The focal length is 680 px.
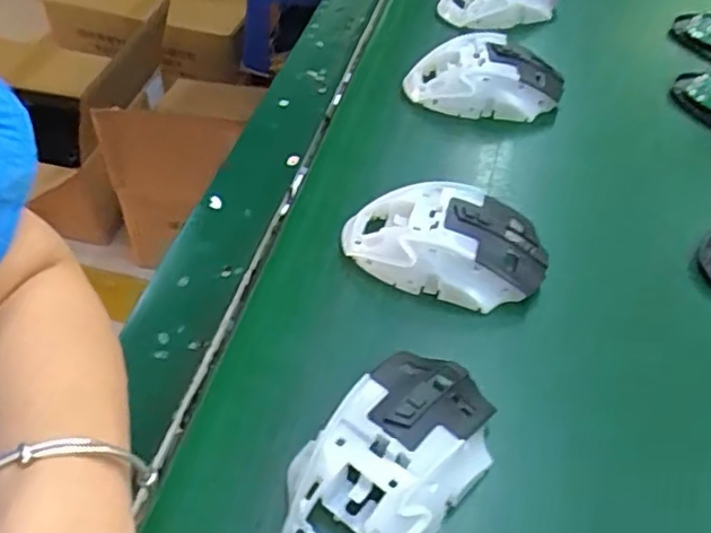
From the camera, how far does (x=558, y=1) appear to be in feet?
1.904

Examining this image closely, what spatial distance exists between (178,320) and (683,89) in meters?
0.421

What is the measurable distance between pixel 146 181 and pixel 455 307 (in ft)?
2.985

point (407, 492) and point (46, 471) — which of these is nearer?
point (46, 471)

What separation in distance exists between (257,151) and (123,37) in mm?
1194

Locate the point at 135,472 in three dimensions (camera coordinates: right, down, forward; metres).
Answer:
(-0.079, 0.074, 0.243)

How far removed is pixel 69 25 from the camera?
157.8 centimetres

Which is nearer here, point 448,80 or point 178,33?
point 448,80

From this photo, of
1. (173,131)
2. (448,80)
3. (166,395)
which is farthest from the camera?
(173,131)

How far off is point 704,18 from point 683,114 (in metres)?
0.137

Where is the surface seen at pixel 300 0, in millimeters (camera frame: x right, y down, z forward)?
(-108, -524, 1331)

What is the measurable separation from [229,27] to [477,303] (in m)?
1.214

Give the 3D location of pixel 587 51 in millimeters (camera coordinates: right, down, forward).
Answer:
(197, -182, 573)

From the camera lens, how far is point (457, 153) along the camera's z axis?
1.531 feet

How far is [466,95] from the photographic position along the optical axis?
0.483 m

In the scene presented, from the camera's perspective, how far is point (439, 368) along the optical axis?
333 mm

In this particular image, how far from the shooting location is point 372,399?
300 mm

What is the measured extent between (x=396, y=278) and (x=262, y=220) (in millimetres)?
92

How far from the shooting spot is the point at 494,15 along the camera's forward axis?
565 millimetres

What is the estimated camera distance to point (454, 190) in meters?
0.391

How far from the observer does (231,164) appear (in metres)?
0.445

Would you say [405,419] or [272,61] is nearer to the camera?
[405,419]

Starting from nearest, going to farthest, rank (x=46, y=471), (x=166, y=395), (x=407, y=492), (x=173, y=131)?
(x=46, y=471) → (x=407, y=492) → (x=166, y=395) → (x=173, y=131)
